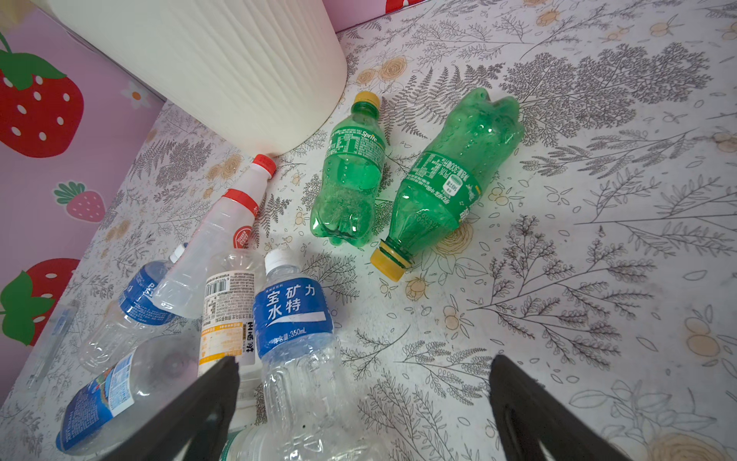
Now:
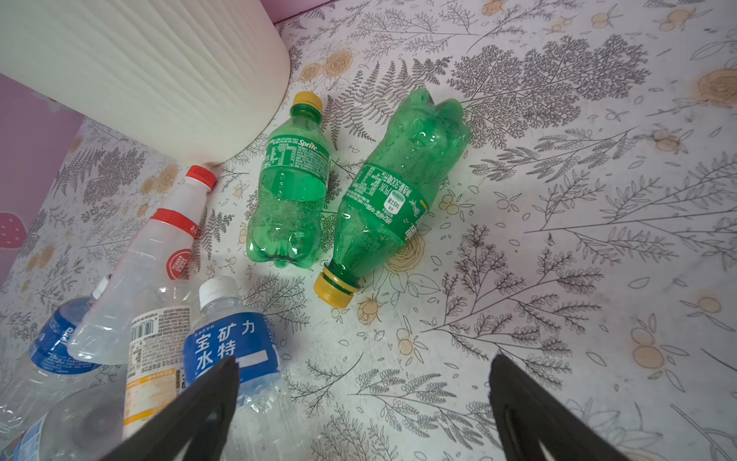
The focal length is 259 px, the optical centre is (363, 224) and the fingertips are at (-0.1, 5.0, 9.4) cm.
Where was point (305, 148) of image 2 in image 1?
[367, 139]
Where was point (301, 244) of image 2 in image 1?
[358, 223]
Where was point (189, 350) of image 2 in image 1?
[261, 303]
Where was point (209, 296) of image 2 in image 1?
[274, 262]
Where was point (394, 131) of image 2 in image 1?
[453, 123]
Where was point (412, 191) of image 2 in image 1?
[469, 176]
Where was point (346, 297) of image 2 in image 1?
[400, 270]
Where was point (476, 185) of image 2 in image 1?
[527, 180]
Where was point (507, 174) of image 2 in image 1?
[558, 170]
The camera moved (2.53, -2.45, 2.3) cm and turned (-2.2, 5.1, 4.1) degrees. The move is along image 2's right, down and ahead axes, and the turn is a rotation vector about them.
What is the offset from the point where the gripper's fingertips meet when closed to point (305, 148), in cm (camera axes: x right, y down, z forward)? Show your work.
Match in image 1: (367, 139)
Lens distortion: small
With the camera's turn undone = (367, 139) rotated by (2.2, -5.1, -4.1) degrees = (337, 128)
Parallax in x = 337 − 305 = 32 px
Pixels from centre = 337 − 363 = -26 px
Depth = (focal length × move right − pixels from centre × move ahead) ÷ parallax = (259 × 2.53 − (-26) × 2.3) ÷ 32 = (655.27 − (-59.8)) ÷ 32 = 715.07 ÷ 32 = 22.3 cm
Right of the camera ≈ -5.0 cm
Down from the camera ≈ -6.1 cm
Offset = (right, down, depth) − fingertips = (-5.0, -6.1, 22.3) − (-0.1, 5.0, 9.4) = (-4.9, -11.1, 12.9) cm
Would the fingertips close on that exact spot? no
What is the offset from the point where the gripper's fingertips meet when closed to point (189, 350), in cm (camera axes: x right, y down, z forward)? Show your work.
Match in image 1: (261, 303)
Lens distortion: small
With the camera's turn undone = (261, 303) rotated by (2.2, -5.1, -4.1) degrees = (241, 303)
Parallax in x = 241 − 189 = 52 px
Pixels from centre = 241 − 363 = -122 px
Depth = (focal length × move right − pixels from centre × move ahead) ÷ parallax = (259 × 2.53 − (-122) × 2.3) ÷ 52 = (655.27 − (-280.6)) ÷ 52 = 935.87 ÷ 52 = 18.0 cm
Right of the camera ≈ -12.1 cm
Down from the camera ≈ 8.2 cm
Offset = (right, down, depth) − fingertips = (-12.1, 8.2, 18.0) − (-0.1, 5.0, 9.4) = (-12.0, 3.2, 8.6) cm
Would the fingertips close on that exact spot? no
